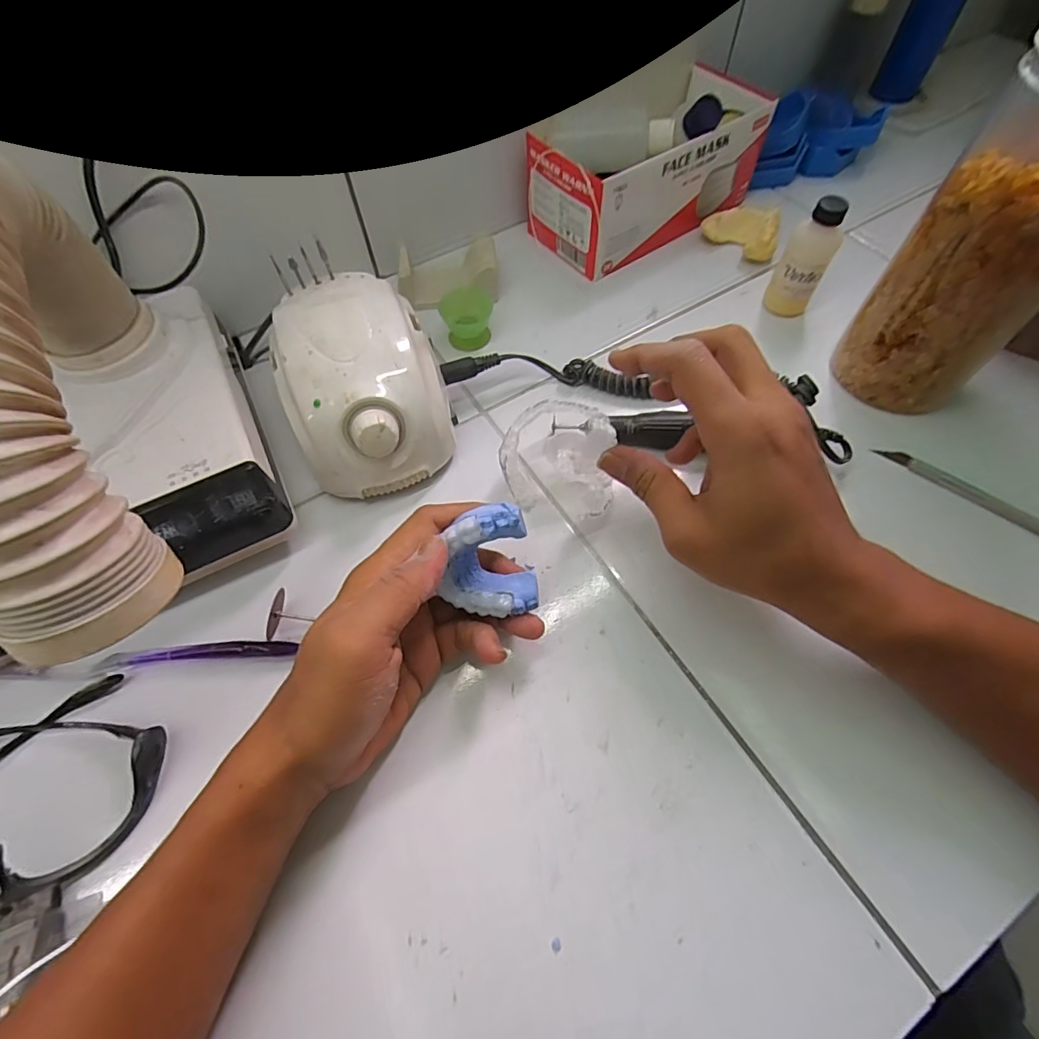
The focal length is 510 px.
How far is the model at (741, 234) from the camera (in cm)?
46.7
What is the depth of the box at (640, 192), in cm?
46.8
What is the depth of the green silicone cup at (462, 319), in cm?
42.3
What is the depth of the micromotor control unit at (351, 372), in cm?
35.3
